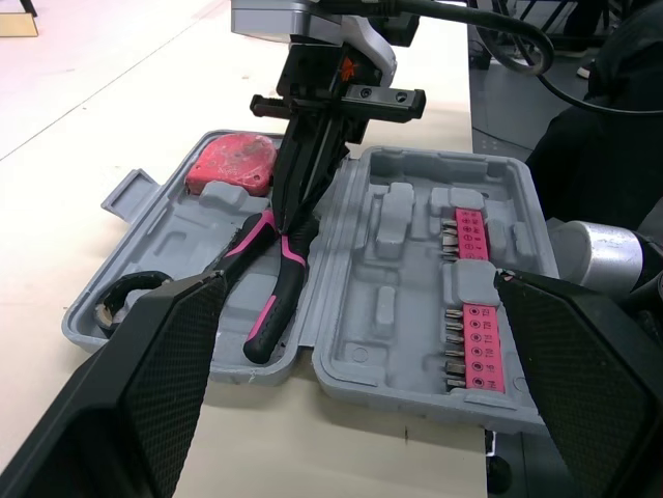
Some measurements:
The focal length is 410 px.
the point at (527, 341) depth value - 89 mm
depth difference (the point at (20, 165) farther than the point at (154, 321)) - 272 mm
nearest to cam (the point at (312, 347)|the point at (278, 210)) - the point at (312, 347)
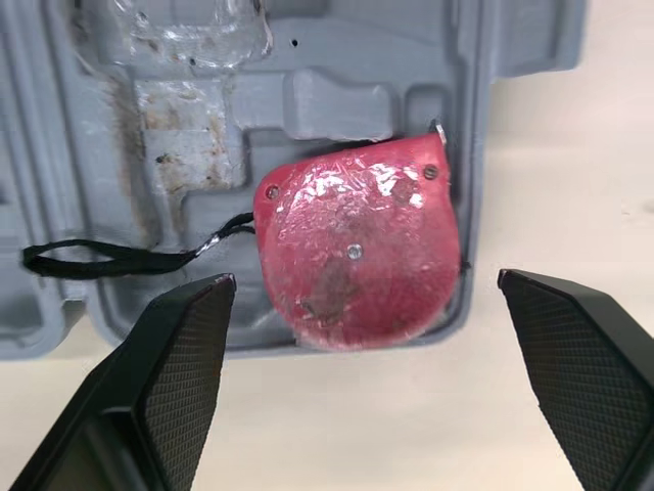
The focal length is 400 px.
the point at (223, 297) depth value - 92 mm
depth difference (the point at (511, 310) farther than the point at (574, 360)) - 25 mm
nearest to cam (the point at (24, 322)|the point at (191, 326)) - the point at (191, 326)
